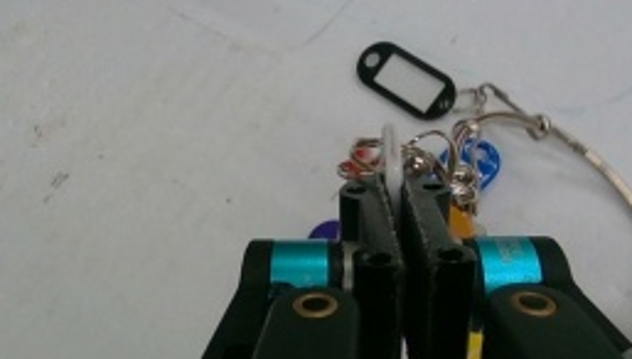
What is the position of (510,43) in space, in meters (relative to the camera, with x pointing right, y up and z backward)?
(0.084, 0.059, -0.229)

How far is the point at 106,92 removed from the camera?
26.3 cm

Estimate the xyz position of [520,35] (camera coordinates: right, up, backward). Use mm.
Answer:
(88, 62, -230)

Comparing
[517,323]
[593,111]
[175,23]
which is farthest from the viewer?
[175,23]

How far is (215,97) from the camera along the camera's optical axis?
0.815 feet

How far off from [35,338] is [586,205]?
0.715 ft

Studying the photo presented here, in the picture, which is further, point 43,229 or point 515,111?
point 43,229

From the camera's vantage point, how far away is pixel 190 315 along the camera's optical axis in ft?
0.669

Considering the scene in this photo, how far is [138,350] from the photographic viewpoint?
0.662ft

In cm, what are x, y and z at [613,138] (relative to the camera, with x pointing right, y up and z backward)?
(11.3, 1.5, -20.0)

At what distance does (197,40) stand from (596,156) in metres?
0.186

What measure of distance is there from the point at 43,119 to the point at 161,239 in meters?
0.098

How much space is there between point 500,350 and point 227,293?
0.152m

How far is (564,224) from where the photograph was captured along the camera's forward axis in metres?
0.190

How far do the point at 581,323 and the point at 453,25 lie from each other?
19.7 cm

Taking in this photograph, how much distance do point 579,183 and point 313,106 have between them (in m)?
0.111

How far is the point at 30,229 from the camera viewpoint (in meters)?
0.237

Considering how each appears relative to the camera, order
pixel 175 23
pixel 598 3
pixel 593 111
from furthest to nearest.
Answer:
pixel 175 23 > pixel 598 3 > pixel 593 111

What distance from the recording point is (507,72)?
22.3 cm

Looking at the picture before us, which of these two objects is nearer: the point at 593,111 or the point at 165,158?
the point at 593,111

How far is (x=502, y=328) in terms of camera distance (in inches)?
2.58

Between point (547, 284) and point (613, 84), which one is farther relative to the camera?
point (613, 84)

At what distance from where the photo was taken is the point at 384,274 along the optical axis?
80mm
